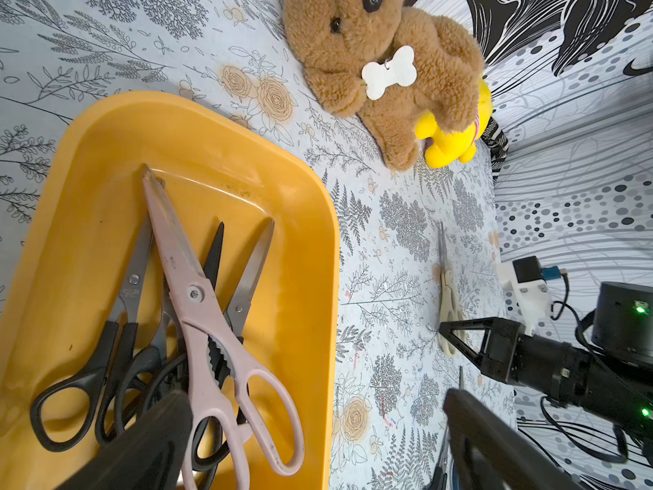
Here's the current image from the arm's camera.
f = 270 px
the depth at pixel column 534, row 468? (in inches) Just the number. 2.5
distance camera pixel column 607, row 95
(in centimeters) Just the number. 60.3
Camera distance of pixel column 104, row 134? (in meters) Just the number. 0.131
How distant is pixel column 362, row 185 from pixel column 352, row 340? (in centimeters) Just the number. 17.7
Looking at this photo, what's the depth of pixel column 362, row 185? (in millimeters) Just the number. 354
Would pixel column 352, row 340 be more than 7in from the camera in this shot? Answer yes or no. yes
